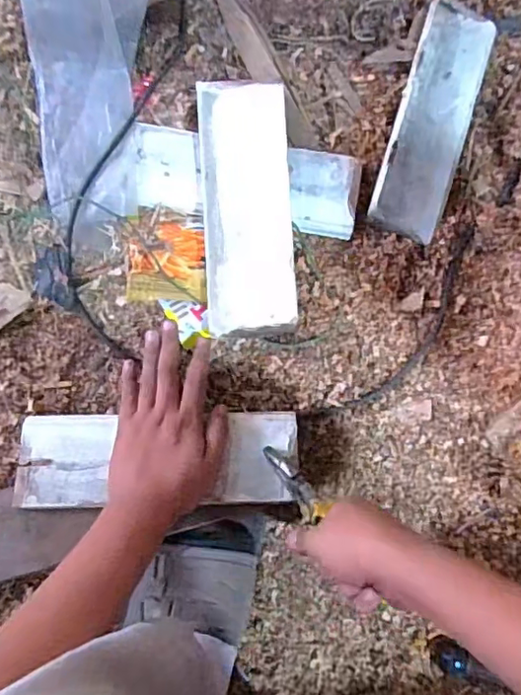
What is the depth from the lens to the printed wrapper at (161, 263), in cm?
59.2
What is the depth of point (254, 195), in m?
0.572
